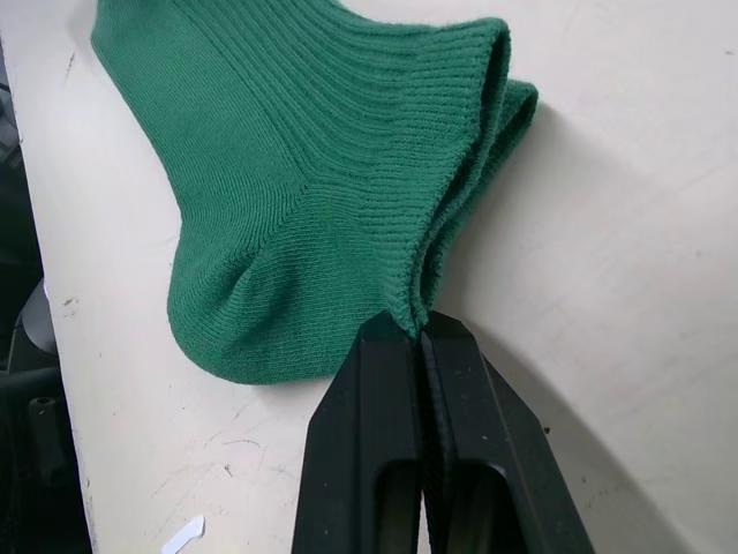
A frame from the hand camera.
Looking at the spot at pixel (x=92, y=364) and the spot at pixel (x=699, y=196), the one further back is the spot at pixel (x=92, y=364).
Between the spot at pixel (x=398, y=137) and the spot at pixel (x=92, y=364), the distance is 5.6 in.
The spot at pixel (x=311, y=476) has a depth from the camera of 2.4 in.
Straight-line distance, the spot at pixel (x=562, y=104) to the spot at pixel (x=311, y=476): 3.5 in.
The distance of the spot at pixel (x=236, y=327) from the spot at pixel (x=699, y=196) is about 3.8 in.
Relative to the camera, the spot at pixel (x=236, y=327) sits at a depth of 4.1 in.
